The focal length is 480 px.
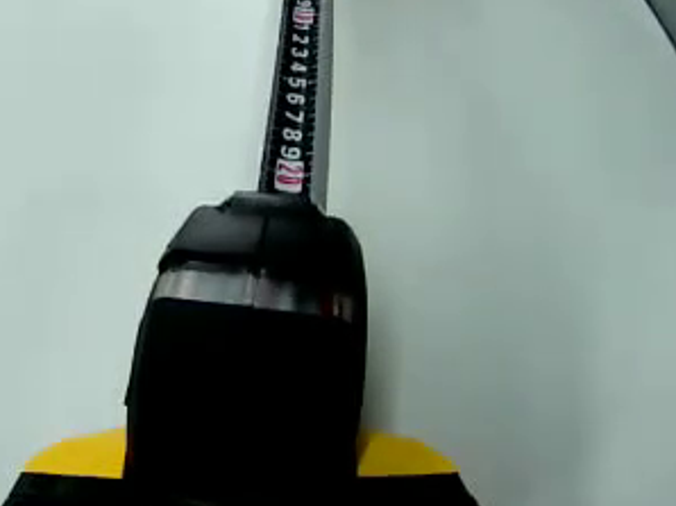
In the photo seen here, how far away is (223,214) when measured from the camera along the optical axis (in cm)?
9.3

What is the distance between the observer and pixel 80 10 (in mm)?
238

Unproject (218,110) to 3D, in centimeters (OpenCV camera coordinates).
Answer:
(-5.3, -6.5, 20.6)

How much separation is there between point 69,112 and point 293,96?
11.2 centimetres

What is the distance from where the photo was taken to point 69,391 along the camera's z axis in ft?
0.478

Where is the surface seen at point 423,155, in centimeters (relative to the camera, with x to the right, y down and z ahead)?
(3.8, -4.2, 20.4)

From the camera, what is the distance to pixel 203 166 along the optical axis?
0.192 m

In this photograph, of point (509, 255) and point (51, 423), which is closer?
point (51, 423)

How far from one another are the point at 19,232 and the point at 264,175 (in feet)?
0.355

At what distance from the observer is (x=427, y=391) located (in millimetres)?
161

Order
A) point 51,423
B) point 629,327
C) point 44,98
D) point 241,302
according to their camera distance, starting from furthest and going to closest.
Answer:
point 44,98 → point 629,327 → point 51,423 → point 241,302

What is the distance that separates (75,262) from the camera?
0.167 metres

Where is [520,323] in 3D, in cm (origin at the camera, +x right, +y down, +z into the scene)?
(7.1, 2.8, 17.5)

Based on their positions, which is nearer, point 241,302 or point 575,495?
point 241,302

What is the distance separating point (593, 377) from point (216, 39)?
240 millimetres

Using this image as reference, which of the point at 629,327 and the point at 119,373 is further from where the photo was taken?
the point at 629,327

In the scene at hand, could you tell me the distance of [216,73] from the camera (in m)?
0.217

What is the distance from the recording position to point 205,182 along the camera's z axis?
0.188 metres

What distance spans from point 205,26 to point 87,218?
0.129m

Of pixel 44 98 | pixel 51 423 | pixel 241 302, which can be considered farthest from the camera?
pixel 44 98

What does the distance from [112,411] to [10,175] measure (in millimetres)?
123

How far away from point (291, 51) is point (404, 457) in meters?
0.189

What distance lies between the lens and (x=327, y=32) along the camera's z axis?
0.761 ft
